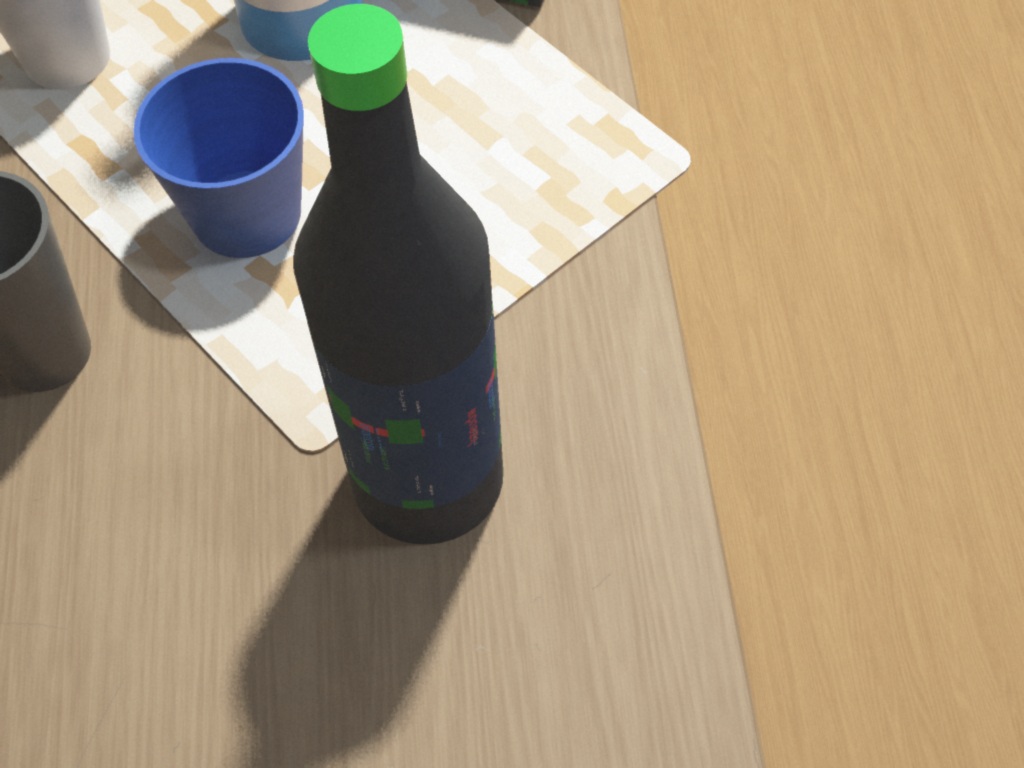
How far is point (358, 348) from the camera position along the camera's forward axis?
53.4 cm

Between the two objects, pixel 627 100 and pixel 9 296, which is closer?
pixel 9 296

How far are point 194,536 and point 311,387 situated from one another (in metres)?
0.097

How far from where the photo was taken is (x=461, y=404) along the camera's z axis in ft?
1.915

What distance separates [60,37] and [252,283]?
187mm

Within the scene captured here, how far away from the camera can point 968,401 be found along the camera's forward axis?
5.114ft

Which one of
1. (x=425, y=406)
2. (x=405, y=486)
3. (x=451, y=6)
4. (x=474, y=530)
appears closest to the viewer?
(x=425, y=406)

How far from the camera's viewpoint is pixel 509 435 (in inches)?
28.06

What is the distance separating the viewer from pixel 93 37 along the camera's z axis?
81.9 cm

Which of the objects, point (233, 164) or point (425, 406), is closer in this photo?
point (425, 406)

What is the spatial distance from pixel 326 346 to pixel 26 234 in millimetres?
235

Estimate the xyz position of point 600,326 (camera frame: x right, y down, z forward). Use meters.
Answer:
(0.047, -0.030, 0.745)

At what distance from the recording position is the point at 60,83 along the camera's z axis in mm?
832

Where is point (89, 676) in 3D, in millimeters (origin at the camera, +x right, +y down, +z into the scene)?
(-196, 136, 653)

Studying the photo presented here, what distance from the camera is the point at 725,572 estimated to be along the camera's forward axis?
67.2 cm

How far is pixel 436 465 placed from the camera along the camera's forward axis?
2.019 feet

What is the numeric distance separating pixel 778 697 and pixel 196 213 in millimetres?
884
